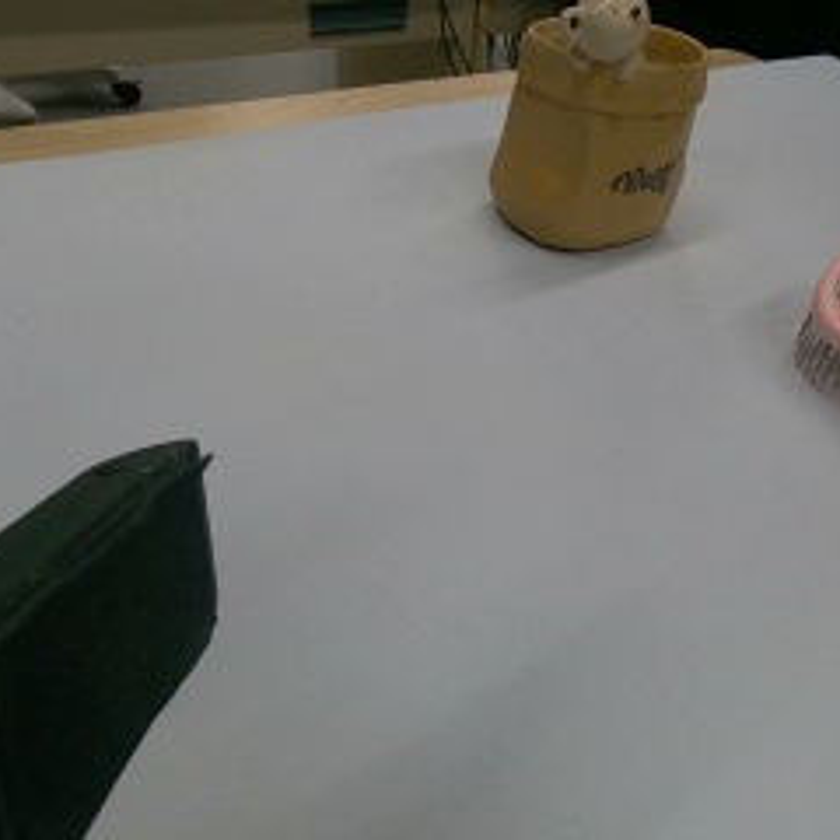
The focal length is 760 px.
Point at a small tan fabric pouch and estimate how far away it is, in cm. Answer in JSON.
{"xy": [600, 145], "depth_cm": 29.6}
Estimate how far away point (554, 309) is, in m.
0.292
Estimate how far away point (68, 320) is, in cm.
25.2
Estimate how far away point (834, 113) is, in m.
0.528
